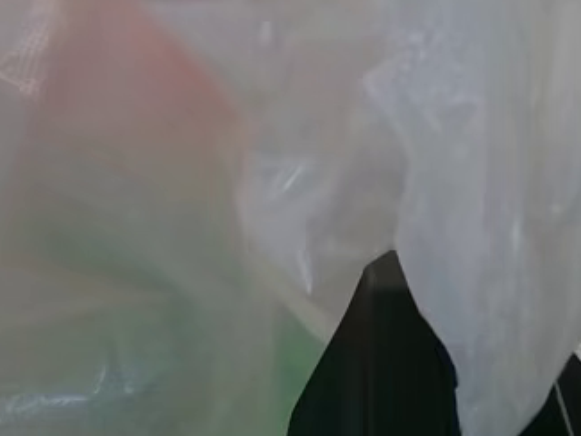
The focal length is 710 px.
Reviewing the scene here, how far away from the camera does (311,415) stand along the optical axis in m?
0.060

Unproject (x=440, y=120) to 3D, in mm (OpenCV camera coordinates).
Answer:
(15, -10, 71)

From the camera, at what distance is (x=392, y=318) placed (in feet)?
0.213

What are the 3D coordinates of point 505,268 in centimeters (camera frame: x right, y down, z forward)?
(2.0, 0.5, 6.2)

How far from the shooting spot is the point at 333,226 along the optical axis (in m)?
0.098

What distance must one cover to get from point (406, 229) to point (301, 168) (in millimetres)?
38

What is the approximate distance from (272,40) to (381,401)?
0.239 feet

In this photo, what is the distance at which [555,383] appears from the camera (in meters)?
0.062

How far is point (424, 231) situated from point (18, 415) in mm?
79

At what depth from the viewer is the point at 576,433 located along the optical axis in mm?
59

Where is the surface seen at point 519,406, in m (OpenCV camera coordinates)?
(0.021, 0.017, 0.062)

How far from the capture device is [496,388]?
2.44 inches

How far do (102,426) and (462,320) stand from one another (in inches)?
2.87

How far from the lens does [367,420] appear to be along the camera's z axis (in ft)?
0.186

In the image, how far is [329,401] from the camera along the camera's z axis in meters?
0.060

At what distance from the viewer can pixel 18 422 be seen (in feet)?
0.373
